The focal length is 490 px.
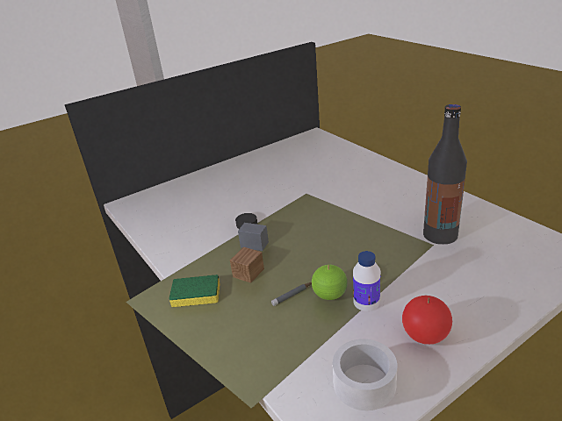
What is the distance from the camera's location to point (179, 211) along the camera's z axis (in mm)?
1287

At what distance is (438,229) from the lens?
41.29 inches

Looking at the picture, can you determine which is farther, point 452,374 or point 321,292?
point 321,292

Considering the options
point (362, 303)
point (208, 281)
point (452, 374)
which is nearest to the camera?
point (452, 374)

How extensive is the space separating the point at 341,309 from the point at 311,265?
0.15 m

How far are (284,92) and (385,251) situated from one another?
2.323 feet

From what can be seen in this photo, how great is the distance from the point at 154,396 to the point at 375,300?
135.3 centimetres

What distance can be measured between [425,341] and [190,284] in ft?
1.52

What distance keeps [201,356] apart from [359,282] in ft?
1.01

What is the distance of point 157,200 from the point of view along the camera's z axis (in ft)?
4.43

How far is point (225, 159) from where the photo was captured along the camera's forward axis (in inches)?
60.02

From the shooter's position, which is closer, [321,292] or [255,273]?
[321,292]

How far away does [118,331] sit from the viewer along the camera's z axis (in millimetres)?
2268

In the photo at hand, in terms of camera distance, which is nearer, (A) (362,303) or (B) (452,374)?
(B) (452,374)

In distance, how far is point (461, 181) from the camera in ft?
3.25

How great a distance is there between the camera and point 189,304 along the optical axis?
971 millimetres

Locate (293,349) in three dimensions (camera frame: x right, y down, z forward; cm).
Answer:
(2.2, 24.2, 85.2)

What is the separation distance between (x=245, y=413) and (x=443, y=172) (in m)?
1.28

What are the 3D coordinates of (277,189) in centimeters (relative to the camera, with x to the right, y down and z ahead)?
(-1.0, -5.9, 134.4)

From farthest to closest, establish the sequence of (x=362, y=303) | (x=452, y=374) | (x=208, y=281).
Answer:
1. (x=208, y=281)
2. (x=362, y=303)
3. (x=452, y=374)

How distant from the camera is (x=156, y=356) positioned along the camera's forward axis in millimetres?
1681

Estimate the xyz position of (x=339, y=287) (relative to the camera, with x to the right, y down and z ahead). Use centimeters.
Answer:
(10.9, 14.4, 91.5)

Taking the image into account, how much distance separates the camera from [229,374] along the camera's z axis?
0.82m
